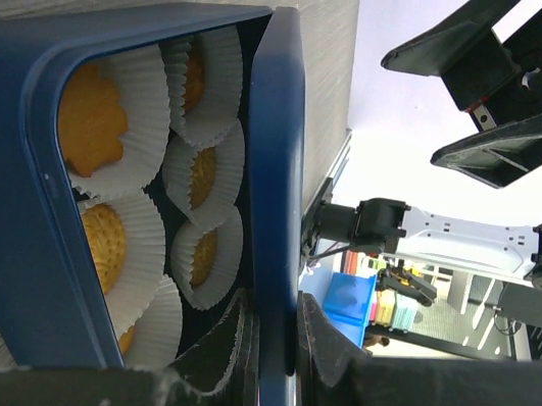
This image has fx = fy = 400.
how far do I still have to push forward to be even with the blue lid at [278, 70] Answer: ~7 millimetres
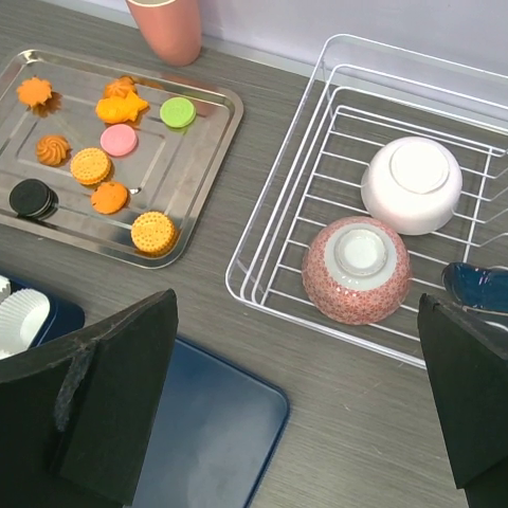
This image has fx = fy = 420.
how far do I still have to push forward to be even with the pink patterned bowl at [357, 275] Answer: ~151 millimetres
